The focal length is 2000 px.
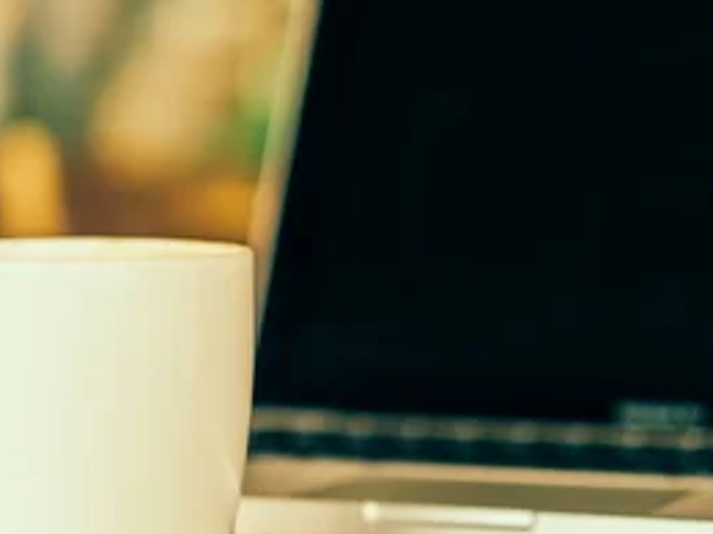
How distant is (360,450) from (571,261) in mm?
141

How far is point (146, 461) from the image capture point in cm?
52

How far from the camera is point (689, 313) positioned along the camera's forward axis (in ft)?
2.71

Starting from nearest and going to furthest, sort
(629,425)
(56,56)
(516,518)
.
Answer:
(516,518)
(629,425)
(56,56)

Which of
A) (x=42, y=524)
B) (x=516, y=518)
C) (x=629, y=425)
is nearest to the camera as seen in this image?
(x=42, y=524)

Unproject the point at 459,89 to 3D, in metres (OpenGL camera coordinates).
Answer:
(0.05, 0.08, -0.88)

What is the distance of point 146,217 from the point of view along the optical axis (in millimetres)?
3100

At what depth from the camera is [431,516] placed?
62cm

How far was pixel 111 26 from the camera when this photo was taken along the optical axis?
313 cm

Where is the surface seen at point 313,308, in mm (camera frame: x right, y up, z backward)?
(-18, -18, -871)

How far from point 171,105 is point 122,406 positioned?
2643 mm

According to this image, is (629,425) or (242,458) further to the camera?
(629,425)

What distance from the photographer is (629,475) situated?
0.70 m

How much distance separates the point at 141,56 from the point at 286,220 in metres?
2.30

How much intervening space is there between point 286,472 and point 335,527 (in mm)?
84

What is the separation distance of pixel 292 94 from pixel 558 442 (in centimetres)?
21

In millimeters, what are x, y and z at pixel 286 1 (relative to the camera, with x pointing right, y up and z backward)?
(-110, 420, -3160)

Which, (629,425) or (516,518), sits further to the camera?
(629,425)

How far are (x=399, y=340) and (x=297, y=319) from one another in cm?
5

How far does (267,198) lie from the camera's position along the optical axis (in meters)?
0.88

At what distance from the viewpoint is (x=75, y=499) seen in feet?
1.68

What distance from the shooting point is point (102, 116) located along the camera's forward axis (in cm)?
312

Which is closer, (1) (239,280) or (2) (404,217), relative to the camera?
(1) (239,280)
